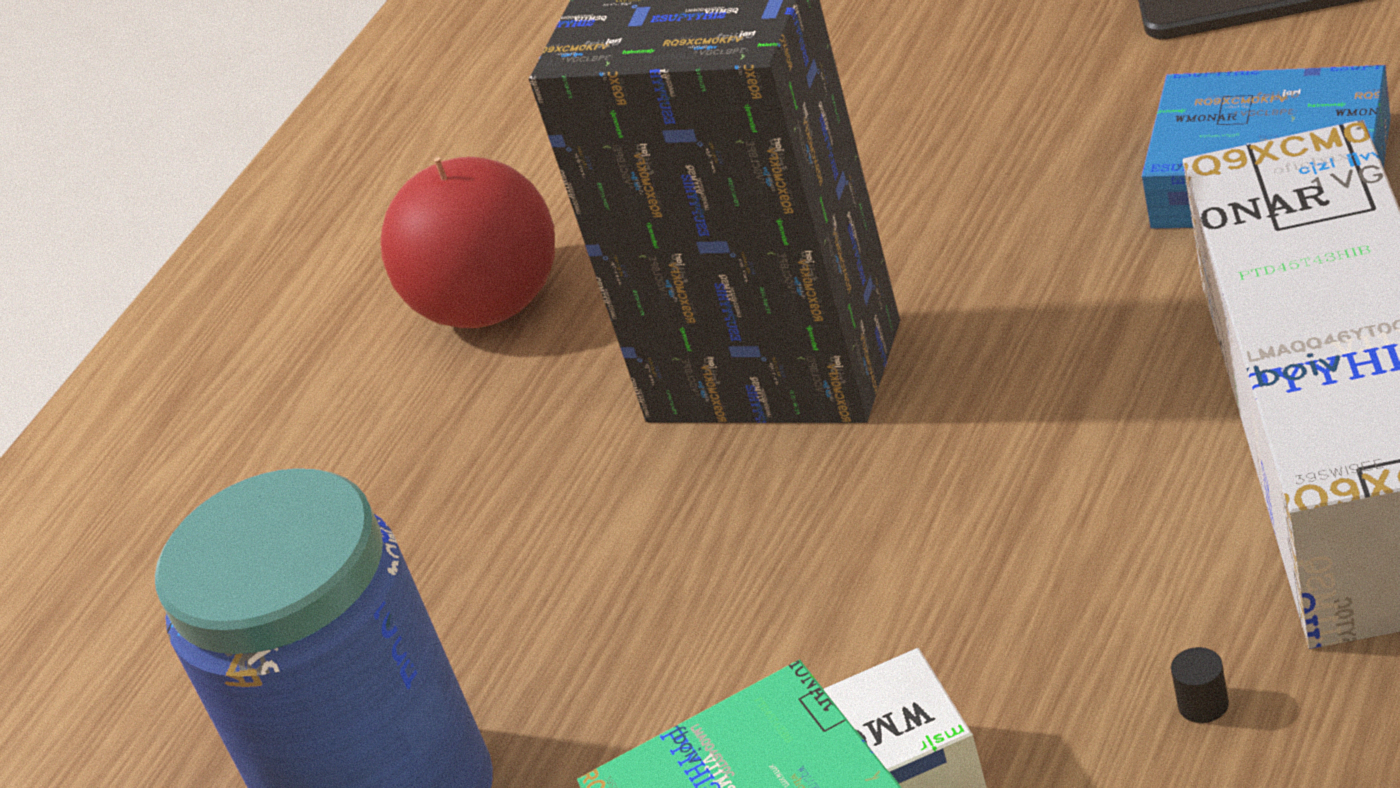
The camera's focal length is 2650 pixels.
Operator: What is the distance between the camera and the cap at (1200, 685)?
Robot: The depth is 87 centimeters.
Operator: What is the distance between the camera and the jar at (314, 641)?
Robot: The depth is 84 centimeters.
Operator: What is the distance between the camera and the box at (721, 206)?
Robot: The depth is 98 centimeters.
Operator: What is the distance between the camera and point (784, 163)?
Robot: The depth is 96 centimeters.
